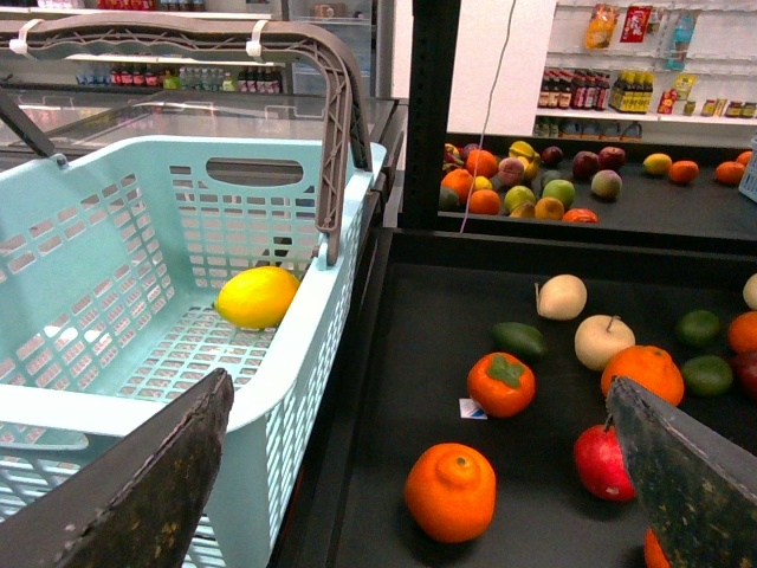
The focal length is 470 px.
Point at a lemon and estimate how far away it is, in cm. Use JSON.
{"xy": [257, 295], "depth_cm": 48.1}
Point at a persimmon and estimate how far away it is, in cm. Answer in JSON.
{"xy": [499, 383], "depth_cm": 60.9}
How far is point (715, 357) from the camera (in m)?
0.677
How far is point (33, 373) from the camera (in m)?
0.369
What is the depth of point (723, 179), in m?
1.503
